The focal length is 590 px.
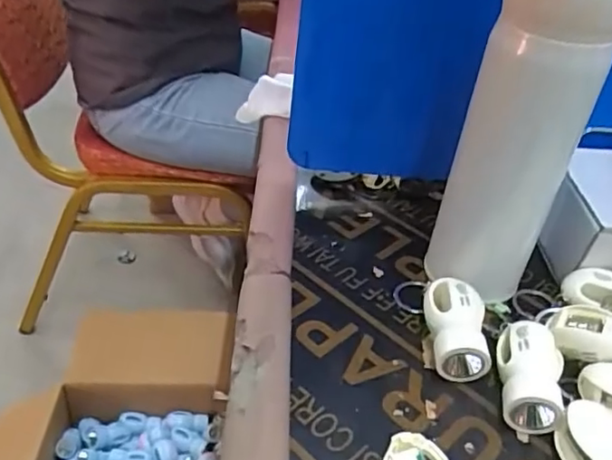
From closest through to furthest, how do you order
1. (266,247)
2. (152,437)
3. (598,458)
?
(598,458) → (266,247) → (152,437)

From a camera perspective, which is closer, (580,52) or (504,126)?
(580,52)

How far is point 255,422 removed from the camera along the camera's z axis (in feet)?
0.983

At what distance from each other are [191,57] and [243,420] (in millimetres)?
814

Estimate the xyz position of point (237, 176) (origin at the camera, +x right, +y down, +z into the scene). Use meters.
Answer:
(-0.119, -0.094, 1.028)

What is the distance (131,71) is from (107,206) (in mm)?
708

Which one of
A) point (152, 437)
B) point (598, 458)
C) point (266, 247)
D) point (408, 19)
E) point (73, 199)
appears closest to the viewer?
point (598, 458)

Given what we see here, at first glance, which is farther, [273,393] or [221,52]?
[221,52]

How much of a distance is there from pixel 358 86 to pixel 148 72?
620 mm

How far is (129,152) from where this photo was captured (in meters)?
1.018

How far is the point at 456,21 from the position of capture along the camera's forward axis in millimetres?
319

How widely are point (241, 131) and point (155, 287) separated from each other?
618 millimetres

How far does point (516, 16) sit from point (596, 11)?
3.6 cm

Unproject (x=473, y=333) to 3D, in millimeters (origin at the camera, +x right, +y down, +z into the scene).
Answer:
(96, 59, 339)

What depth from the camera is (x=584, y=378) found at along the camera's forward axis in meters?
0.328

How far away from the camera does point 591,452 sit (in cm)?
28.8

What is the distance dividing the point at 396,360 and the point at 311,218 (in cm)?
14.5

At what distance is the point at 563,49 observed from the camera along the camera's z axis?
0.955ft

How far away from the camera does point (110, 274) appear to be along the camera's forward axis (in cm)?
145.6

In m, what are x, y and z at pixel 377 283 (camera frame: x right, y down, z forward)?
(0.048, 0.037, 0.401)

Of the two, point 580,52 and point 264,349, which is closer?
point 580,52

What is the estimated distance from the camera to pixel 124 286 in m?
1.454

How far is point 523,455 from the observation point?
30.7 cm
